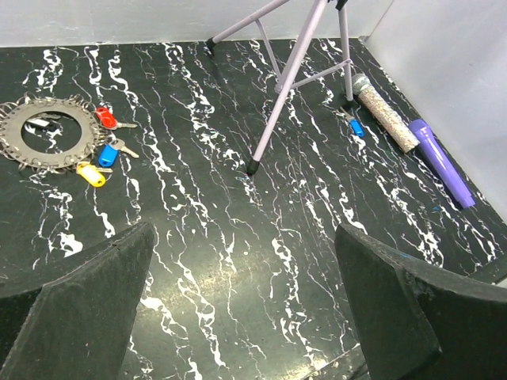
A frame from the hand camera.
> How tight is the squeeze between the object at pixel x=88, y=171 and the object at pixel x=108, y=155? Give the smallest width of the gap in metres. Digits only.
0.011
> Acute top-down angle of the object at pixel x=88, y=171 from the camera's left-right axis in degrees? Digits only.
35
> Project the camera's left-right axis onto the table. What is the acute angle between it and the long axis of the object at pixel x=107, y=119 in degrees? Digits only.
49
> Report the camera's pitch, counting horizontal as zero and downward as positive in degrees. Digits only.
55
